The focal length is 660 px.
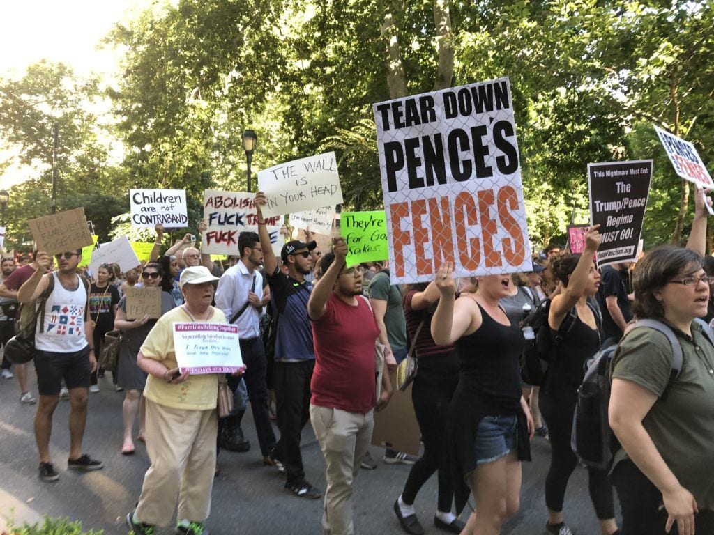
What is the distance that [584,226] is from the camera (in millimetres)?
12297

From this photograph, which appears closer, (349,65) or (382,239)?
(382,239)

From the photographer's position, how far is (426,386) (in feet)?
14.3

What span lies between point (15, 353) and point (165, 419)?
92.2 inches

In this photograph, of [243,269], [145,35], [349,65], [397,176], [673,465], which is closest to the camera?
[673,465]

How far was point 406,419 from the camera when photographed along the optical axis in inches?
183

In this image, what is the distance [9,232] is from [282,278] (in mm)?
43987

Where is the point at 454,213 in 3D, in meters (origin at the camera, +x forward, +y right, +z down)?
(3.30, 0.49, -0.27)

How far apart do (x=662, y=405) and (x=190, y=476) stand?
2915mm

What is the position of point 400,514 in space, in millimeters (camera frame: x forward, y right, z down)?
(4523, 299, 1697)

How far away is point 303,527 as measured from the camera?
14.8 feet

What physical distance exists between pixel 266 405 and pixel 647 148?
21305mm

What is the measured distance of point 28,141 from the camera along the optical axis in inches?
1737

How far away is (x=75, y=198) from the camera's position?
36.4m

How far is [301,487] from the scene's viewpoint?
5105 millimetres

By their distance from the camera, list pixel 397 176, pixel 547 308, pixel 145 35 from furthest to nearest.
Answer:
1. pixel 145 35
2. pixel 547 308
3. pixel 397 176

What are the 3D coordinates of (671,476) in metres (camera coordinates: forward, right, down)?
(2.33, 1.11, 0.74)

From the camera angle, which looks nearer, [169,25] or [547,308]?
[547,308]

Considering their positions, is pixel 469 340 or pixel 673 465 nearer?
pixel 673 465

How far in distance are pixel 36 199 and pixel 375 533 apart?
41.4m

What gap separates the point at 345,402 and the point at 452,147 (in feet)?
5.31

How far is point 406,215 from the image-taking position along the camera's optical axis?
3.38 metres

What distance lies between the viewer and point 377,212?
16.1 ft
